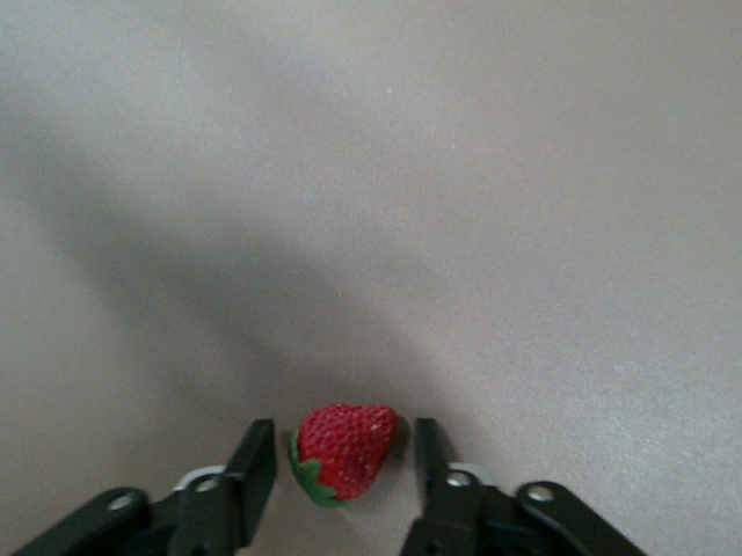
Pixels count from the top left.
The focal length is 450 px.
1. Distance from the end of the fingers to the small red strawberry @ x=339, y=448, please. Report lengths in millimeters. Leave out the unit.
26
